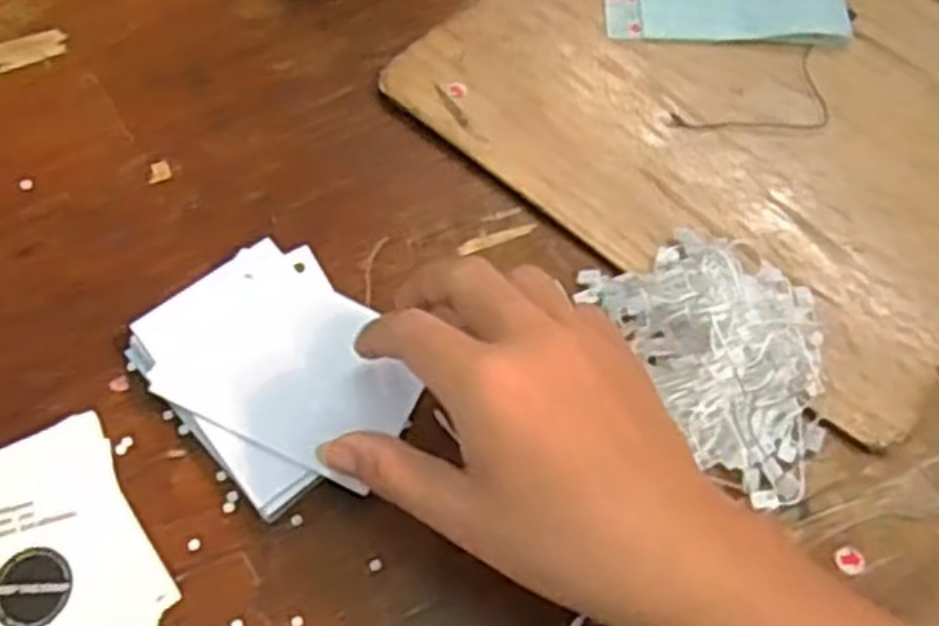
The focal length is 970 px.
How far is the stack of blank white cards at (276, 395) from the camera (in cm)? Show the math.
Edge pixels: (181, 291), (364, 495)
Physical span ≈ 11.4 cm
Span in the image = √((364 − 181)² + (495 − 291)²) = 274 px
Depth = focal length × physical span / span in the image = 970 × 11.4 / 274 = 40.4 cm
